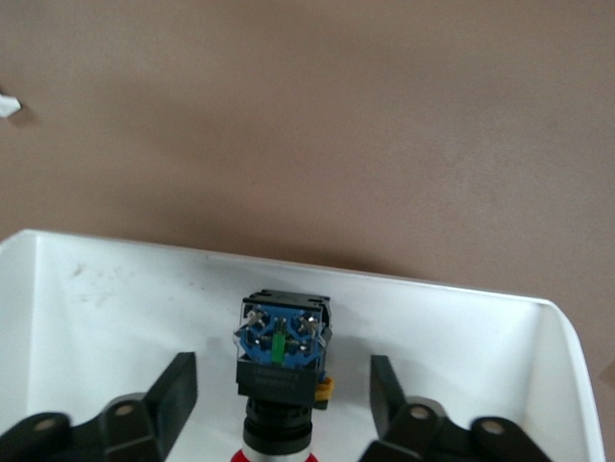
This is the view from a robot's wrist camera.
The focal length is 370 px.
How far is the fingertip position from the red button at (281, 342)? around 1.1 centimeters
